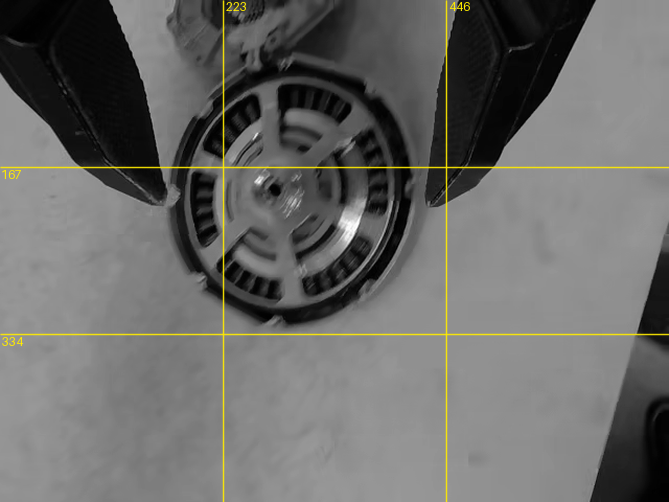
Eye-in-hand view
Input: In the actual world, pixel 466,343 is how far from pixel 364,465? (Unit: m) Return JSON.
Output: {"value_m": 0.058}
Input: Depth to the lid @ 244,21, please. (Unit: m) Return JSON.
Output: {"value_m": 0.138}
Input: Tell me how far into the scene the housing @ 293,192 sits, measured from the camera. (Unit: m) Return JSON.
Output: {"value_m": 0.132}
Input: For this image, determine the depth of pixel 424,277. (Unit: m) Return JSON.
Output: {"value_m": 0.138}
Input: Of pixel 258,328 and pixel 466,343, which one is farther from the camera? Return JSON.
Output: {"value": "pixel 258,328"}
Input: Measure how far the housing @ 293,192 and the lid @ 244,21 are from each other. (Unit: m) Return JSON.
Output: {"value_m": 0.062}
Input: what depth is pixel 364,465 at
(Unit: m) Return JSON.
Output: {"value_m": 0.147}
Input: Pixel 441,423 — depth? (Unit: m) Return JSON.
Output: {"value_m": 0.138}
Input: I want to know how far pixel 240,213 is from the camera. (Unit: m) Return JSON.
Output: {"value_m": 0.138}
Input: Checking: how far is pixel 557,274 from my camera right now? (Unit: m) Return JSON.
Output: {"value_m": 0.126}
